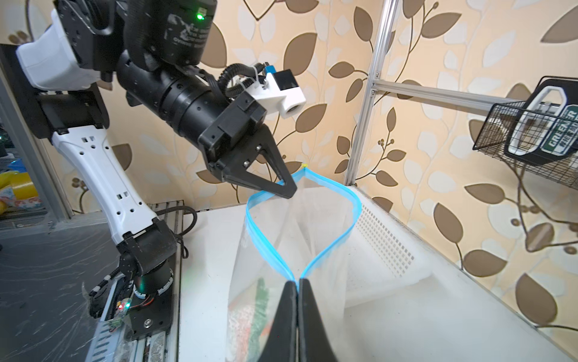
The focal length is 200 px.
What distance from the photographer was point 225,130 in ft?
0.59

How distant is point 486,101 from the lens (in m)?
0.50

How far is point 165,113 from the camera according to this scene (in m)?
0.20

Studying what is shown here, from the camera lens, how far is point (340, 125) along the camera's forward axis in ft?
2.85

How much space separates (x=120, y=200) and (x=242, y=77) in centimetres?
29.9

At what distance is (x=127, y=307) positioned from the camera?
38.6cm

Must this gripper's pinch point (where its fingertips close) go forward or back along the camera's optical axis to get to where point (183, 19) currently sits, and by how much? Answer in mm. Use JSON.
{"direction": "forward", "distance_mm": 69}

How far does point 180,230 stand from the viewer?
588 millimetres

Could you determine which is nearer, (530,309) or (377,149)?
(530,309)

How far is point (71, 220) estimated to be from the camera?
0.57 meters

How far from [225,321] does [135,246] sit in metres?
0.21

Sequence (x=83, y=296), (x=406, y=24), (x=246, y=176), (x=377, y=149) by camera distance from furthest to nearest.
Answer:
(x=377, y=149) → (x=406, y=24) → (x=83, y=296) → (x=246, y=176)

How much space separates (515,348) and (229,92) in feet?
2.28

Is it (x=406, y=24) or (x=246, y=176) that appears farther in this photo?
(x=406, y=24)

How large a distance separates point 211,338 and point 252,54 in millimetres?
671

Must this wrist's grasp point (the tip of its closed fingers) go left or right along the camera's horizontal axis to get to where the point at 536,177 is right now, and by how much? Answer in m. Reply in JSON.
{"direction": "right", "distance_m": 0.540}

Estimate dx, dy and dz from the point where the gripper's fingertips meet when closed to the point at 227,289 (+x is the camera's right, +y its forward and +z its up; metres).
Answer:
(-0.155, 0.362, -0.190)

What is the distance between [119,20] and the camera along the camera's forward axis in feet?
0.61

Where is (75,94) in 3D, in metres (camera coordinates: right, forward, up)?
(-0.369, 0.337, 0.126)

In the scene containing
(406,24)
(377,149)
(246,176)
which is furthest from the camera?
(377,149)

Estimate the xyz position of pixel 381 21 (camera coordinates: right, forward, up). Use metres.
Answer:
(0.312, 0.742, 0.527)

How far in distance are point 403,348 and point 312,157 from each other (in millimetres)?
633

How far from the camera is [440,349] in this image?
39.7 centimetres

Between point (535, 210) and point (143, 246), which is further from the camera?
point (535, 210)

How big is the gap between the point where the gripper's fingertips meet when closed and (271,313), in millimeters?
36

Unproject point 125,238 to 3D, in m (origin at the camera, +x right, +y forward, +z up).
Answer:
(-0.290, 0.343, -0.100)

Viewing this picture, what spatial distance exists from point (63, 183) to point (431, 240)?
43.96 inches
